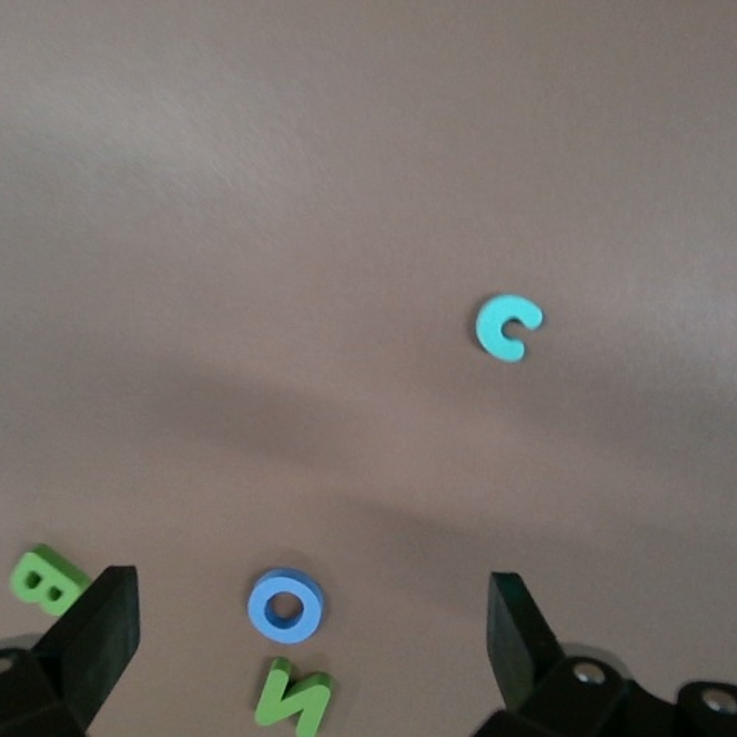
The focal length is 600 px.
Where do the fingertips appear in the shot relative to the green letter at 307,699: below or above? above
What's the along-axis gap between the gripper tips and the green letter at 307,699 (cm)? approximately 9.8 cm
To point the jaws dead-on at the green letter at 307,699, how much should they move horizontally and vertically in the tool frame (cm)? left by 1.0 cm / down by 9.5 cm
